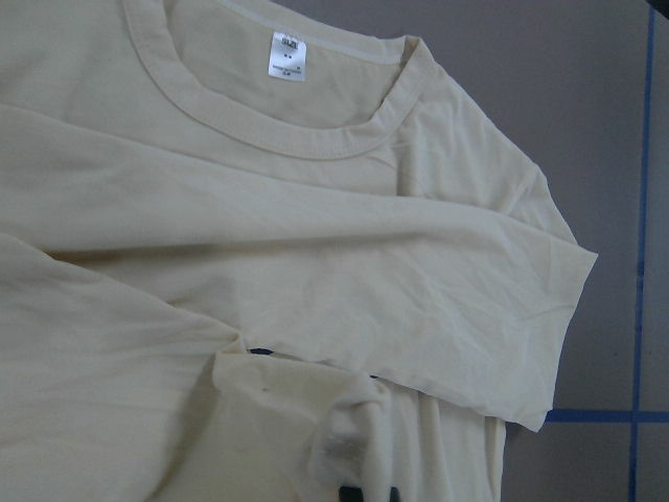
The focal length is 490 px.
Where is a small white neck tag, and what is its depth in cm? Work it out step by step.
Position in the image: (289, 49)
Edge pixels: (285, 79), (291, 37)
Apparent size = sqrt((291 - 285)**2 + (79 - 37)**2) = 42 px
Real size ~ 2.4 cm
Depth = focal length * real size / apparent size = 490 * 2.4 / 42 = 28.0 cm
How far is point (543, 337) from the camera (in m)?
0.352
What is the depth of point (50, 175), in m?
0.204
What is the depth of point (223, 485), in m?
0.214
